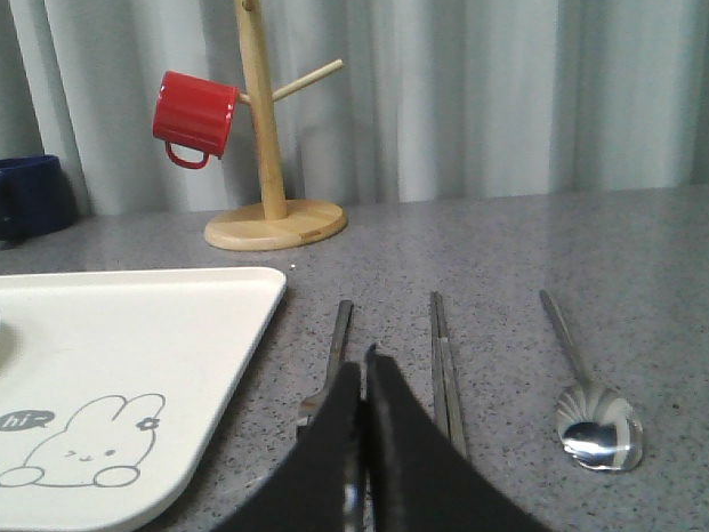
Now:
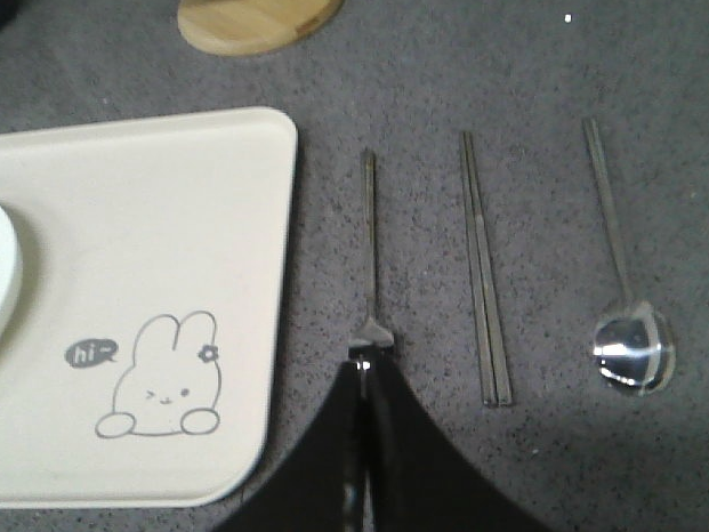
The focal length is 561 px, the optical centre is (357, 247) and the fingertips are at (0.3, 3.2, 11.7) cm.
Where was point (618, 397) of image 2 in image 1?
[586, 473]
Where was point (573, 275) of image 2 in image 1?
[535, 382]
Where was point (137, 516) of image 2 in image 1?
out of view
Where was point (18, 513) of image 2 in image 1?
out of view
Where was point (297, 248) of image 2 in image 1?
[265, 356]
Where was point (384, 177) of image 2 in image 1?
[359, 317]
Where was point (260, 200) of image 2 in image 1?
[239, 324]
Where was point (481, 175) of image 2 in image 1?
[448, 318]
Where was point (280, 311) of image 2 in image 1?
[233, 395]
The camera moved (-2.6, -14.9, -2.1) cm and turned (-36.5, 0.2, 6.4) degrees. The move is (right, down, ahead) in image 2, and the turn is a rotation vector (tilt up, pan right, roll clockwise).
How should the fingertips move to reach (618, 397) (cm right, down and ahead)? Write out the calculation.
In image 1: (586, 473)
Lens distortion: small
With the camera's turn undone = (586, 473) rotated by (36.5, -0.2, -6.4) degrees = (580, 76)
Parallax in y = 76 - 397 = -321 px
Pixels from centre = 76 - 247 = -171 px
Depth = (focal length * move down - pixels from centre * move ahead) / parallax = (561 * (-14.9) - (-171) * (-2.1)) / (-321) = (-8358.9 - 359.1) / (-321) = -8718 / (-321) = 27.2 cm
Right of the camera: about 12.5 cm
Down from the camera: about 7.2 cm
From the fingertips = (right, down, depth) - fingertips = (12.5, 7.2, 27.2) - (0.3, 3.2, 11.7) = (12.2, 4.0, 15.5) cm
Between the fingers? no
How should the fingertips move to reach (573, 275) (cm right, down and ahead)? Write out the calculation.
In image 1: (535, 382)
Lens distortion: small
With the camera's turn undone = (535, 382) rotated by (36.5, -0.2, -6.4) degrees = (538, -13)
Parallax in y = -13 - 275 = -288 px
Pixels from centre = -13 - 247 = -260 px
Depth = (focal length * move down - pixels from centre * move ahead) / parallax = (561 * (-14.9) - (-260) * (-2.1)) / (-288) = (-8358.9 - 546) / (-288) = -8904.9 / (-288) = 30.9 cm
Right of the camera = (x - centre x) * depth / focal length = (573 - 357) * 30.9 / 561 = 11.9 cm
Down from the camera = (y - centre y) * depth / focal length = (275 - 247) * 30.9 / 561 = 1.5 cm
From the fingertips = (right, down, depth) - fingertips = (11.9, 1.5, 30.9) - (0.3, 3.2, 11.7) = (11.6, -1.7, 19.2) cm
Between the fingers? no
